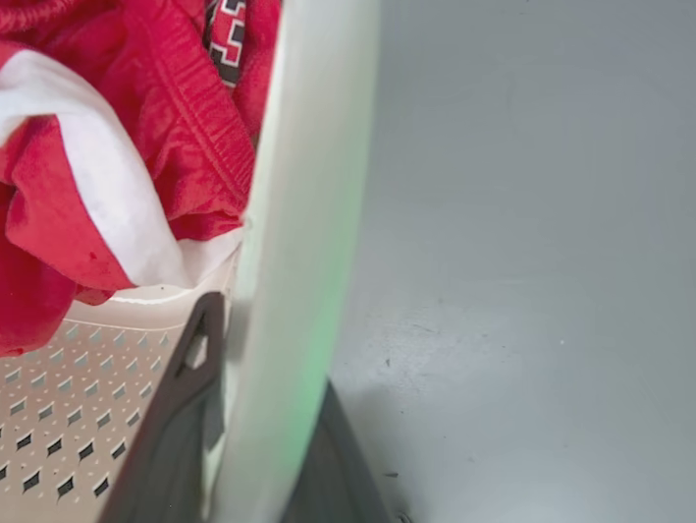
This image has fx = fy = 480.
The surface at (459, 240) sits 39 cm from the camera.
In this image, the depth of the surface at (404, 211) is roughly 39 cm.
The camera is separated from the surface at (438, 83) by 36 cm.
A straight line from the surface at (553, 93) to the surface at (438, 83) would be 7 cm long.
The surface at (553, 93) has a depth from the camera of 36 cm.
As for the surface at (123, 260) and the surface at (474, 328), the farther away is the surface at (474, 328).
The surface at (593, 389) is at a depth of 43 cm.
